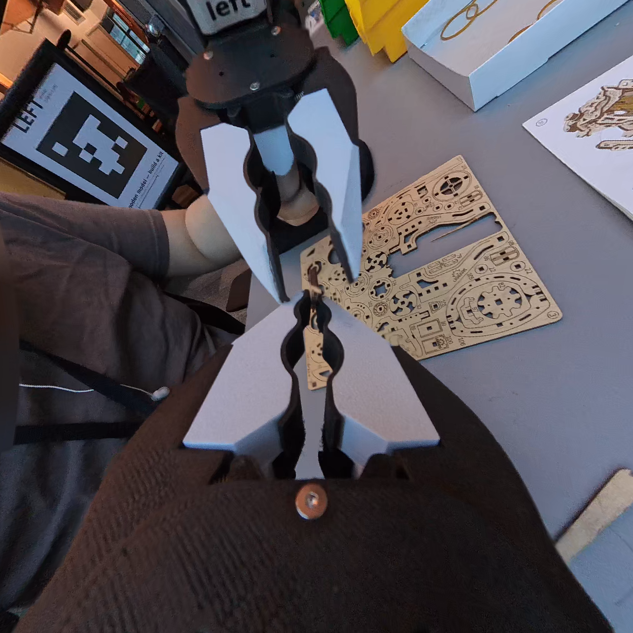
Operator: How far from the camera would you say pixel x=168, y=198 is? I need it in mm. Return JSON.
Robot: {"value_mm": 733}
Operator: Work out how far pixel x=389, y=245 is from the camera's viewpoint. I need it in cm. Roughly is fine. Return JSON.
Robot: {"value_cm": 24}
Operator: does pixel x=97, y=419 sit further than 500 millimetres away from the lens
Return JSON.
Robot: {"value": false}
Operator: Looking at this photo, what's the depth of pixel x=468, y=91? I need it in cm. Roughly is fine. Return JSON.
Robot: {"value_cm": 24}
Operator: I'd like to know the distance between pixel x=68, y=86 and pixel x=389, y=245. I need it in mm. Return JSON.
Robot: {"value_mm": 783}
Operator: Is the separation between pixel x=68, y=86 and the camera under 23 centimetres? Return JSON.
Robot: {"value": false}
